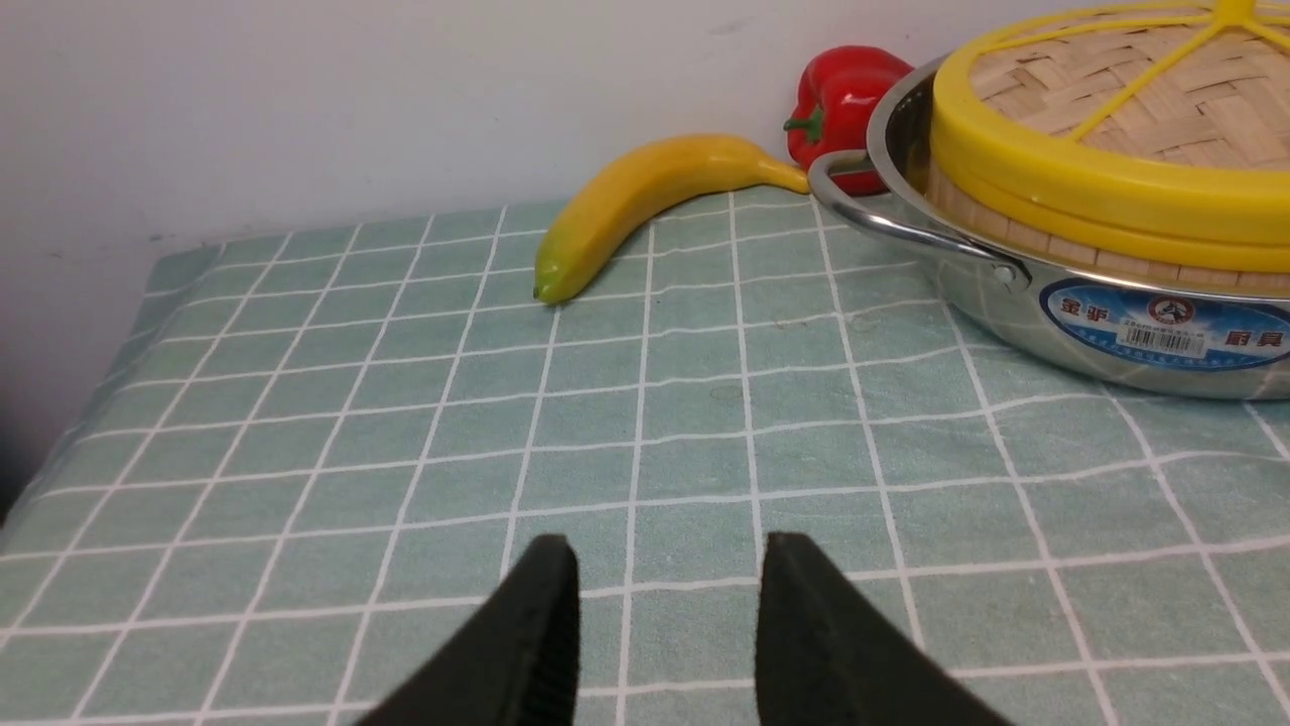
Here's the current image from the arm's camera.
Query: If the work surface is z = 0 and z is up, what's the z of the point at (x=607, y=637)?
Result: It's 0.0 inches up.
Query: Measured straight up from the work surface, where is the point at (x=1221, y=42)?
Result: It's 4.3 inches up.
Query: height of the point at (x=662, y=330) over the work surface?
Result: It's 0.0 inches up.
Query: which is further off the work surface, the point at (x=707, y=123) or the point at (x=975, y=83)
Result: It's the point at (x=975, y=83).
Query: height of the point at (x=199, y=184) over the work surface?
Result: It's 1.4 inches up.
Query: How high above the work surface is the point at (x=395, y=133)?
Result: Its height is 2.0 inches.
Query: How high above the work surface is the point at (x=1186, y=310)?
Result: Its height is 2.4 inches.
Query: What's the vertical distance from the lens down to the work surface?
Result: The camera is at 9.7 inches.
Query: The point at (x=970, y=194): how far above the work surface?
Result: Its height is 3.0 inches.
